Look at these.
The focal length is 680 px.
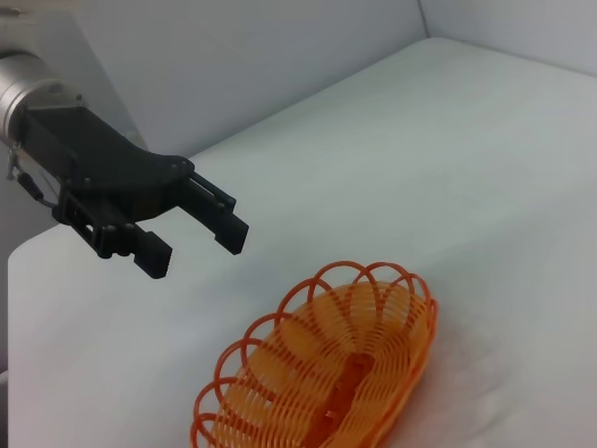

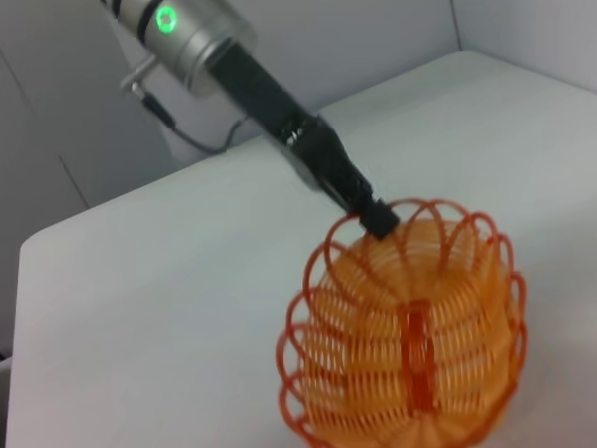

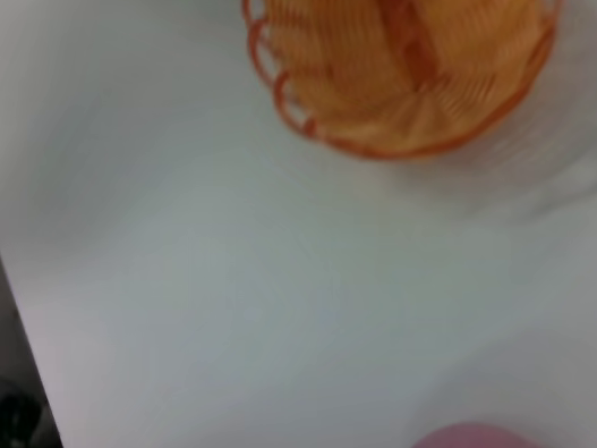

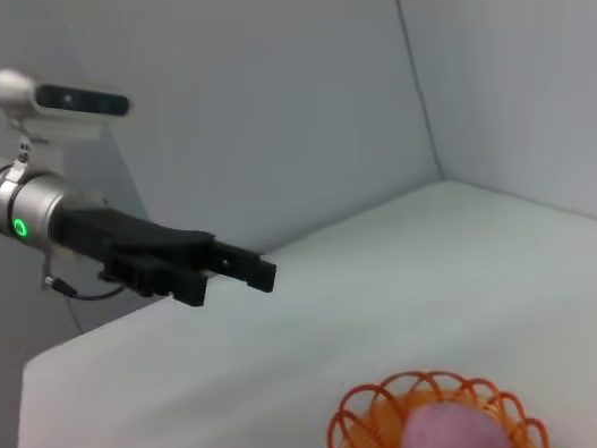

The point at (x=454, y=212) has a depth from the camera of 88 cm.
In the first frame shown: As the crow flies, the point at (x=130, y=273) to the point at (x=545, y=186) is 41 cm.
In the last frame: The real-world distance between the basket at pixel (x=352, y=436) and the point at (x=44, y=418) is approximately 39 cm.
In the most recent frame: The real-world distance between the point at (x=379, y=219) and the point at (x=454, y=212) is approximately 11 cm.
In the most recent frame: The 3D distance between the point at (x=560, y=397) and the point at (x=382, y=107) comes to 55 cm.
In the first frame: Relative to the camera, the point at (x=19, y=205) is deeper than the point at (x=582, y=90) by 49 cm.
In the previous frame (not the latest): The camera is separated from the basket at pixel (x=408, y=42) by 34 cm.
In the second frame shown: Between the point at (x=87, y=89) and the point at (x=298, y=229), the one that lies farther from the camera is the point at (x=87, y=89).
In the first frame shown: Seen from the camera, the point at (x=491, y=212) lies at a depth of 56 cm.
